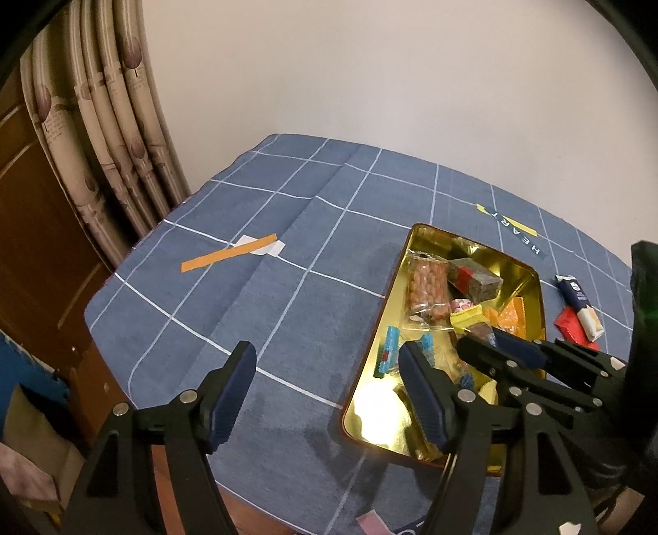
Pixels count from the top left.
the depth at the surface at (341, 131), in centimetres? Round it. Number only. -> 50
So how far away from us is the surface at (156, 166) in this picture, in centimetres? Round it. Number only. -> 72
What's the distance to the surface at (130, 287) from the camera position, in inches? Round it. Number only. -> 11
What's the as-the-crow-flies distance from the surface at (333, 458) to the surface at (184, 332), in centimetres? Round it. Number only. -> 20
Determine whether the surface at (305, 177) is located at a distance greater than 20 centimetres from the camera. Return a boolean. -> true
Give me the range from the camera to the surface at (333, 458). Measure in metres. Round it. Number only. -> 0.18
